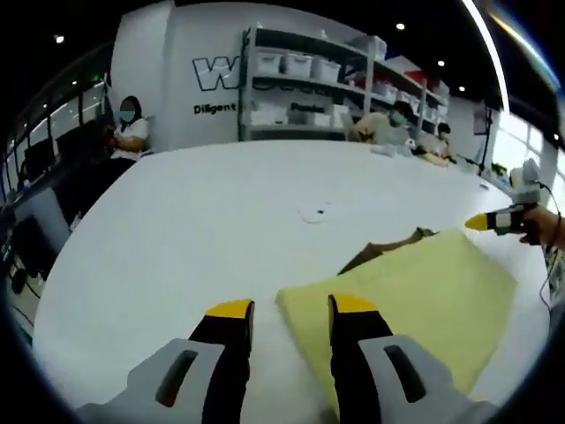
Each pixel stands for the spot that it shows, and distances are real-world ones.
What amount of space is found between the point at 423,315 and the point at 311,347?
0.119m

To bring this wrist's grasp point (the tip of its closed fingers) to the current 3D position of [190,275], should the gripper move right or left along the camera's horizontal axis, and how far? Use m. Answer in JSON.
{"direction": "left", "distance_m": 0.100}

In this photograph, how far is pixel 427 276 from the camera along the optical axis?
0.173 metres

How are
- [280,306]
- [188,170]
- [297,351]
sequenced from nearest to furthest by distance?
[297,351] < [280,306] < [188,170]

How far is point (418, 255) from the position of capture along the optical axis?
8.09 inches

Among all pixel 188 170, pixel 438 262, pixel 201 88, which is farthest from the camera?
pixel 201 88

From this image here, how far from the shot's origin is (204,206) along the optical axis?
0.294 m

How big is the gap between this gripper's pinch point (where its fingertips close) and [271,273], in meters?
0.067

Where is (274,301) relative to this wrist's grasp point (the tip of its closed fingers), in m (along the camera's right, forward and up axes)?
(-0.009, 0.034, -0.033)

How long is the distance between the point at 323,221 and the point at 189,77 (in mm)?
2429

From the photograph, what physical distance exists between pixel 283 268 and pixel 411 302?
0.146 m

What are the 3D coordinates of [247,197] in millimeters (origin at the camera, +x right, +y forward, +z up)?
(-68, 327, 24)

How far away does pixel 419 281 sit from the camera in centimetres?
16.9

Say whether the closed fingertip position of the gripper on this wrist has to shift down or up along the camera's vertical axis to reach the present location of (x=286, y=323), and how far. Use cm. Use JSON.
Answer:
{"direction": "down", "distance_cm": 4.5}

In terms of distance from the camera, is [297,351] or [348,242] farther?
[348,242]

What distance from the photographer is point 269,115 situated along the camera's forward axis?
1.773m

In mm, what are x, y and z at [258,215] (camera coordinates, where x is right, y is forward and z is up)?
(-42, 282, -6)

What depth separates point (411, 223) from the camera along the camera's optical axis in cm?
28.1

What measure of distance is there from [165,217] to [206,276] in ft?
0.490

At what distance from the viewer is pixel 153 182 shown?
377mm

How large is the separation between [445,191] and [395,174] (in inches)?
8.02

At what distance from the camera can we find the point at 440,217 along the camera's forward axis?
30.8cm

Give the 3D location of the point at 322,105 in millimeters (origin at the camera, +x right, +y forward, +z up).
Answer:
(547, 2477, 1587)

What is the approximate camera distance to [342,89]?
2338 millimetres

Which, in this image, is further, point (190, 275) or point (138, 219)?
point (138, 219)

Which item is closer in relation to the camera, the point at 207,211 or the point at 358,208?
the point at 207,211

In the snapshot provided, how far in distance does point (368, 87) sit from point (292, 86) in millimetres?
1024
